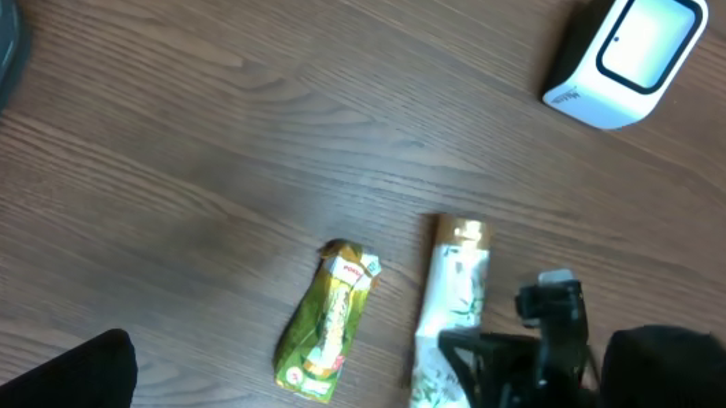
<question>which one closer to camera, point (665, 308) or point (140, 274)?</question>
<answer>point (140, 274)</answer>
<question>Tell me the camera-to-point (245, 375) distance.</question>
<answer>41.4 cm</answer>
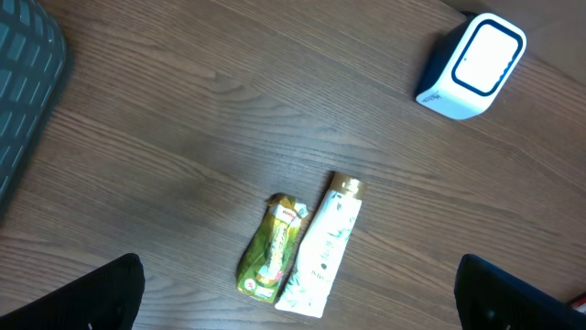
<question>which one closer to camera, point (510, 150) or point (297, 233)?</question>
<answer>point (297, 233)</answer>
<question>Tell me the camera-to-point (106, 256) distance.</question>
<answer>38.5 cm</answer>
